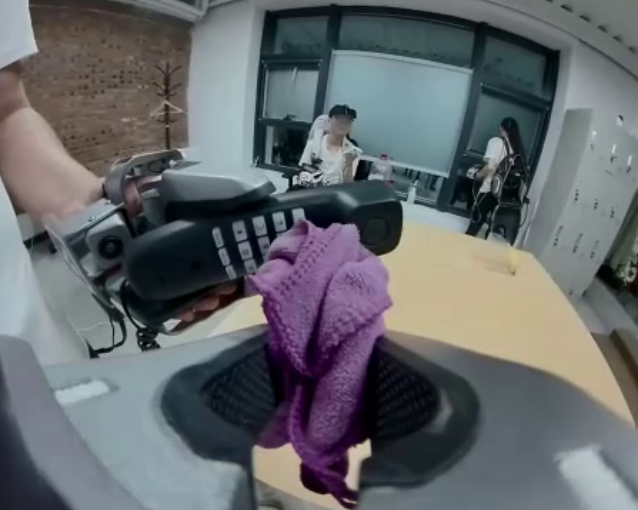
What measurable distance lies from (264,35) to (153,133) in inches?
77.54

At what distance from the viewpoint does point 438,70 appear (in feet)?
5.26

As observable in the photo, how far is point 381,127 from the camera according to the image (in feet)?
6.91

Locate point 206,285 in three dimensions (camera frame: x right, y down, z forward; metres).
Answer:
(-0.073, 0.021, 0.133)

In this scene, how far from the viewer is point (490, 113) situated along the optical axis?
161.7 centimetres

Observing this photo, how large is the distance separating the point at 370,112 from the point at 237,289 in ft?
8.43

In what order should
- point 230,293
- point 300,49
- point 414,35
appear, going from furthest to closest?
point 300,49
point 414,35
point 230,293

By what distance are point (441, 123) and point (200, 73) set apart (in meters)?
3.18

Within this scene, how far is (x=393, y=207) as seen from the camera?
0.413ft

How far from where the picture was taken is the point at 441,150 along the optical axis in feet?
6.61

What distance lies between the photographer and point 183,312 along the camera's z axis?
0.471ft

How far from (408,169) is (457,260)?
1961mm

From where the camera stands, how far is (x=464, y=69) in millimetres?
1496

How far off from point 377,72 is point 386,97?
311 millimetres

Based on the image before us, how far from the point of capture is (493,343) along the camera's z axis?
0.41m

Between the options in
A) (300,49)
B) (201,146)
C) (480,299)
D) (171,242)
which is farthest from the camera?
(201,146)

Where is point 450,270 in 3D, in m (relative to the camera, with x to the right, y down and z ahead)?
(0.420, 0.059, 0.638)

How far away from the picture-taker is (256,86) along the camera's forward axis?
87.14 inches

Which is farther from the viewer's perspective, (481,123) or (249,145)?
(249,145)

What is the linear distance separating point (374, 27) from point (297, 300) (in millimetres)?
2991

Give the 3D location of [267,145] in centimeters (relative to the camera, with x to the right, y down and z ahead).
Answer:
(-73.9, -154.8, 277.3)

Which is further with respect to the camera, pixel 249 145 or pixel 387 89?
pixel 249 145

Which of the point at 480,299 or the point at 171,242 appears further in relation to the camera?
the point at 480,299
